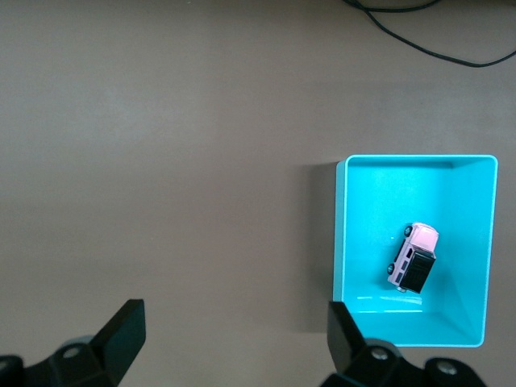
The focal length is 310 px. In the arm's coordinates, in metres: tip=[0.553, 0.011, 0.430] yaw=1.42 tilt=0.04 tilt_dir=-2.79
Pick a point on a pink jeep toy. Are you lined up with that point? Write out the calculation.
Pink jeep toy: pixel (414, 258)
Going straight down, the gripper lands at: (256, 211)
Error right in the image ≈ 0.263 m
Error up in the image ≈ -0.076 m
Image right, in the arm's axes = (cos(yaw), sin(yaw)) = (cos(1.42), sin(1.42)) = (0.150, 0.989)
Image up, in the arm's axes = (-sin(yaw), cos(yaw)) = (-0.989, 0.150)
Move = error right × image right + error up × image up = 0.263 × (0.150, 0.989) + (-0.076) × (-0.989, 0.150) = (0.115, 0.249) m
New position = tip + move = (0.553, 0.011) + (0.115, 0.249) = (0.668, 0.260) m
Length of the move = √(0.115² + 0.249²) = 0.274 m
Lined up (within 0.02 m)? 0.274 ≥ 0.02, so no
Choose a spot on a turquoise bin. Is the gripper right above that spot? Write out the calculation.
Turquoise bin: pixel (341, 234)
Going straight down, the gripper lands at: (256, 211)
Error right in the image ≈ 0.131 m
Error up in the image ≈ -0.026 m
Image right, in the arm's axes = (cos(yaw), sin(yaw)) = (cos(1.42), sin(1.42)) = (0.150, 0.989)
Image up, in the arm's axes = (-sin(yaw), cos(yaw)) = (-0.989, 0.150)
Move = error right × image right + error up × image up = 0.131 × (0.150, 0.989) + (-0.026) × (-0.989, 0.150) = (0.045, 0.126) m
New position = tip + move = (0.553, 0.011) + (0.045, 0.126) = (0.598, 0.137) m
Length of the move = √(0.045² + 0.126²) = 0.134 m
Lined up (within 0.02 m)? 0.134 ≥ 0.02, so no
